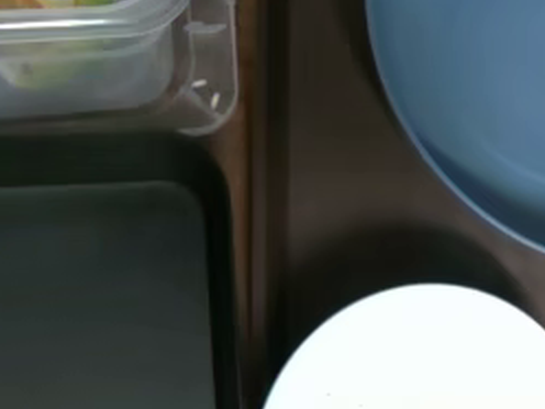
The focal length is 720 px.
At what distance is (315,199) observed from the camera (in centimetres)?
29.3

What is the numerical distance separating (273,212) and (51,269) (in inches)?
3.29

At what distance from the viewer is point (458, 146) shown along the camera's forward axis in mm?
297

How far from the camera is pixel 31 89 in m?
0.277

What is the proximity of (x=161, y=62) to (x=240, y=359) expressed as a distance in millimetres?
118

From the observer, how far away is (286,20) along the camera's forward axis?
306 mm

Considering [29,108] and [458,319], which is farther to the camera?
[29,108]

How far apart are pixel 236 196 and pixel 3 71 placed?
90 mm

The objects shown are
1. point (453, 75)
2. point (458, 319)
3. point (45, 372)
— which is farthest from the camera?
point (453, 75)

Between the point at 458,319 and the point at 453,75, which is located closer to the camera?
the point at 458,319

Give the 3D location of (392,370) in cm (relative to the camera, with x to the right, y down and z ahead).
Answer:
(4.7, 6.5, 27.4)

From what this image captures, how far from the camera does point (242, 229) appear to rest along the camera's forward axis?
29.0cm

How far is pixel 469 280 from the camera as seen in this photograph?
28.9 centimetres

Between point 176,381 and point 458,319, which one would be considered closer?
point 458,319

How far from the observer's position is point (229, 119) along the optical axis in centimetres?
29.7

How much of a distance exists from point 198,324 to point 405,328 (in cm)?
7.9

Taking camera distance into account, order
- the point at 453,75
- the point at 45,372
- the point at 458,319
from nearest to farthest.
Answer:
1. the point at 458,319
2. the point at 45,372
3. the point at 453,75

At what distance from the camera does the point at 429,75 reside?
0.989ft

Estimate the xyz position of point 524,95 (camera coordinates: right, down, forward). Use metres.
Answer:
(0.111, -0.049, 0.304)

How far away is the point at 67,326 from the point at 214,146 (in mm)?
86

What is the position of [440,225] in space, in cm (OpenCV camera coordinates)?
(7.1, 0.9, 29.3)

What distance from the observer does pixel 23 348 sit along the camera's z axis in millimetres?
279

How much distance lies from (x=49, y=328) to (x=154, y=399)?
4.6 centimetres
